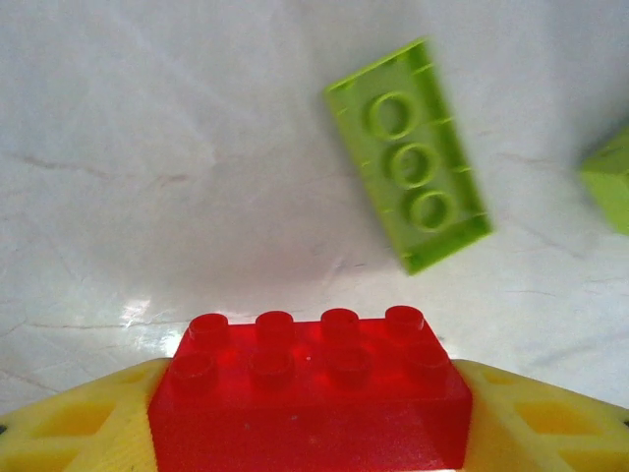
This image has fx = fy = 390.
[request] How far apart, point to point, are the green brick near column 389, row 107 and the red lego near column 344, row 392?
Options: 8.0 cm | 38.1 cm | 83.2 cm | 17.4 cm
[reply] 8.0 cm
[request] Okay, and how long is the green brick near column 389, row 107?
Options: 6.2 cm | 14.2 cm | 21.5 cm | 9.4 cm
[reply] 6.2 cm
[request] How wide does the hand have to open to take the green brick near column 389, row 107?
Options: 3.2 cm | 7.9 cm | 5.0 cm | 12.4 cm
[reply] 3.2 cm
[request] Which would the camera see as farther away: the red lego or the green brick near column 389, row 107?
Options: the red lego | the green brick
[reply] the green brick
